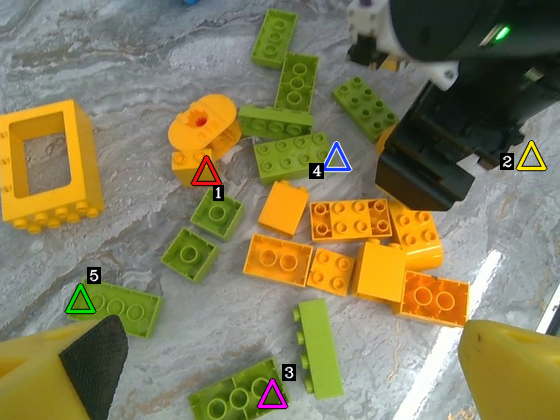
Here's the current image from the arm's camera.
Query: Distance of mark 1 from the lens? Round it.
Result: It's 27 cm away.
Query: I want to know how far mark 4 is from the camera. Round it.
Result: Close to 31 cm.
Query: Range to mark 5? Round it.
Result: The camera is 26 cm from mark 5.
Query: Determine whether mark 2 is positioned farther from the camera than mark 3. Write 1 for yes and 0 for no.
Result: 1
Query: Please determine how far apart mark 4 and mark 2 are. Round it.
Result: It comes to 18 cm.
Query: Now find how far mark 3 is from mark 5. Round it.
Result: It comes to 16 cm.
